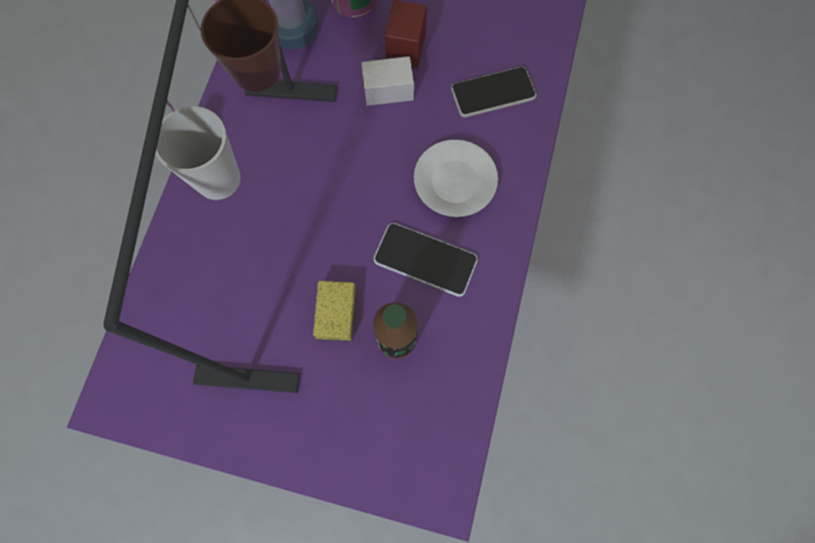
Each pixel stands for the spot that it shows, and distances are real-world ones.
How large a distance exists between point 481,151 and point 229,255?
1.495ft

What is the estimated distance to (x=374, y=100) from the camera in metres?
1.042

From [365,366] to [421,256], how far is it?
0.648 feet

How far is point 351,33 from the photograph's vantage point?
43.17 inches

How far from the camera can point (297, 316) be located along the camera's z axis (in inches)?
37.42

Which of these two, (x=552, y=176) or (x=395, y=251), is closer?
(x=395, y=251)

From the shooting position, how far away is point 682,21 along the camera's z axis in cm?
203.8

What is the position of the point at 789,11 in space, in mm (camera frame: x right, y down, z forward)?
(1315, -897, 2051)

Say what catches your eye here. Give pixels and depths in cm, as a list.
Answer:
- bottle [396,329]: 78.3 cm
- plate [456,178]: 101.2 cm

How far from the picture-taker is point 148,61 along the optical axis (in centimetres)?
199.0

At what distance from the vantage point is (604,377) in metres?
1.705

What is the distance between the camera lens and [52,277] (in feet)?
5.848

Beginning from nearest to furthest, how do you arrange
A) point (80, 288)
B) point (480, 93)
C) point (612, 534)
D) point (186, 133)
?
point (186, 133), point (480, 93), point (612, 534), point (80, 288)

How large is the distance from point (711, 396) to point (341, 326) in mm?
1272

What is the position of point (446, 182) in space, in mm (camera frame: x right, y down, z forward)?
(66, -151, 1010)

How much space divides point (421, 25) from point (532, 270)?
3.129 ft

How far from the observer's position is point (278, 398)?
36.02 inches

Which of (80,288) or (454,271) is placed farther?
(80,288)
